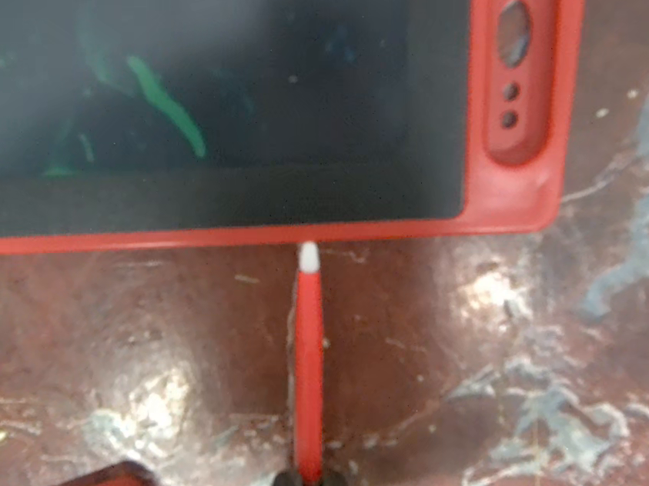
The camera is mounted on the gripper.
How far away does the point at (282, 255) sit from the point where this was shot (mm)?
~89 mm.
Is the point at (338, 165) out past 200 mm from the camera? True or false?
False.
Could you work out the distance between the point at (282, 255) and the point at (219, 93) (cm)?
~2.8 cm.
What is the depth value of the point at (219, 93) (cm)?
~7.7 cm.
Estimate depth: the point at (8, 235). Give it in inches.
~3.3 in.
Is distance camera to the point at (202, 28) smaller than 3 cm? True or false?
False.
